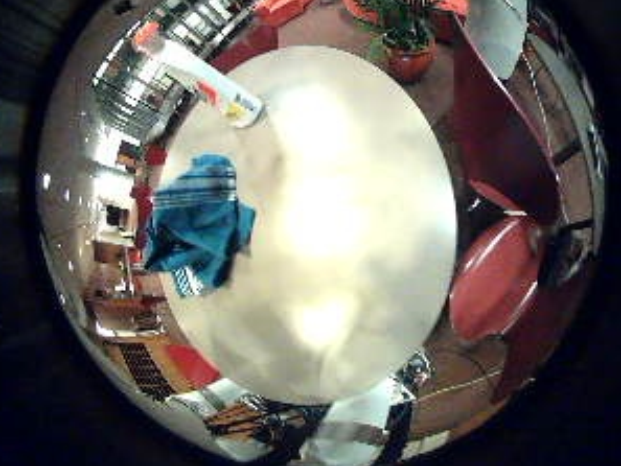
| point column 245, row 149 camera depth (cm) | 25 |
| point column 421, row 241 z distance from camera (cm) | 14 |
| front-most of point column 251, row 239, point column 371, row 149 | point column 371, row 149 |
